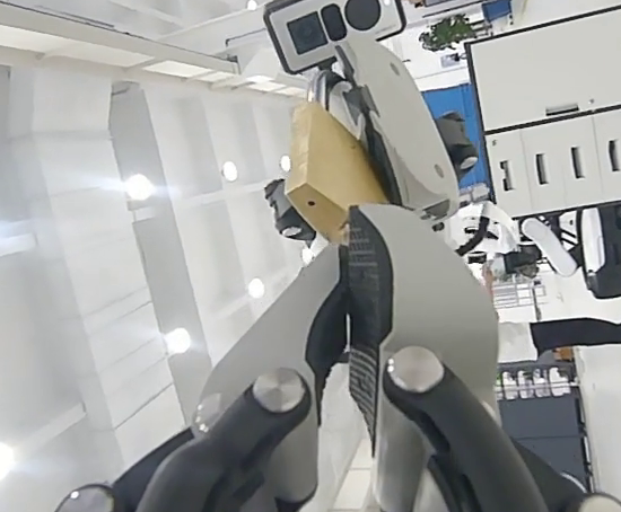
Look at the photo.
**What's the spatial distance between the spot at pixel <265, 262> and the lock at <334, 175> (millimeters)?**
About 6028 mm, straight-line.

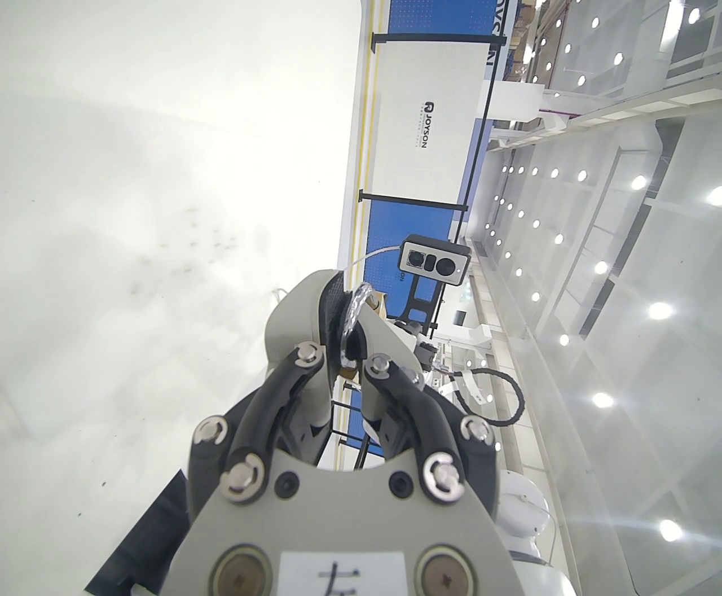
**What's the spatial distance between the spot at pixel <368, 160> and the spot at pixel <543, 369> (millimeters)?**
About 5076 mm, straight-line.

